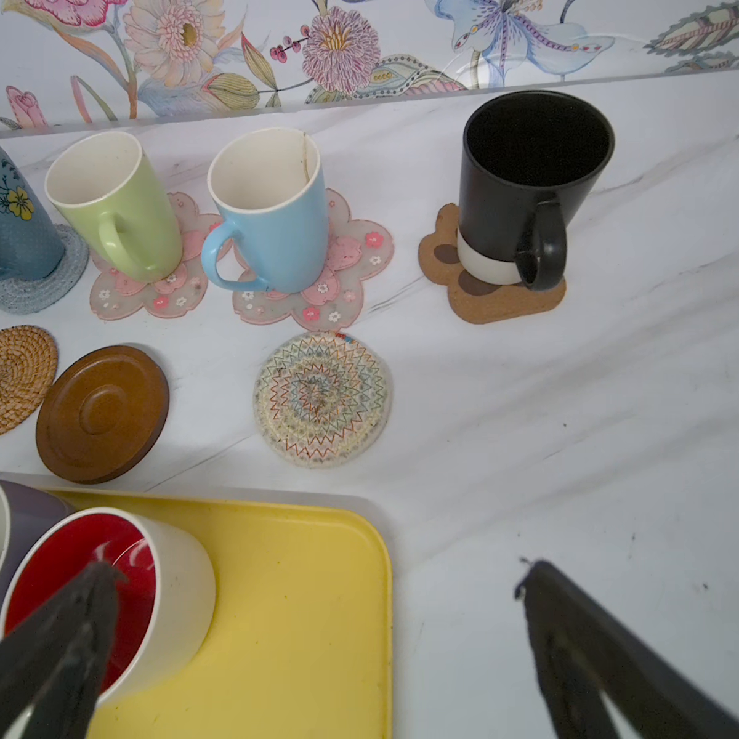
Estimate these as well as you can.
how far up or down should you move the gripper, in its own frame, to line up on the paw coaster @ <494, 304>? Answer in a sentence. In gripper coordinates, the vertical correction needed to align with the paw coaster @ <494, 304> is 0.031 m down.
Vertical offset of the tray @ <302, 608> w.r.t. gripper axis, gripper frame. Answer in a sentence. Shift 0.163 m down to line up.
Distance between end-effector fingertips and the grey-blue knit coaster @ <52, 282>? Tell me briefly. Looks like 0.435 m.
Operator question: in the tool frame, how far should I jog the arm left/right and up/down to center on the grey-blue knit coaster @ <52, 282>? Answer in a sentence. The in-plane displacement from the gripper axis to the grey-blue knit coaster @ <52, 282> amounts to 0.261 m left and 0.046 m down.
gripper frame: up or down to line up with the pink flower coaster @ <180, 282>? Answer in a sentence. In the gripper frame, the vertical direction toward the pink flower coaster @ <180, 282> is down.
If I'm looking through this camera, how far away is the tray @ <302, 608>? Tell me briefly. Looks like 0.257 m.
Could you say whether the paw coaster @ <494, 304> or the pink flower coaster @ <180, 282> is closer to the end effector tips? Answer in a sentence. Go with the paw coaster.
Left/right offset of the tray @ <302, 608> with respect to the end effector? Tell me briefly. 0.006 m left to line up with the tray @ <302, 608>.
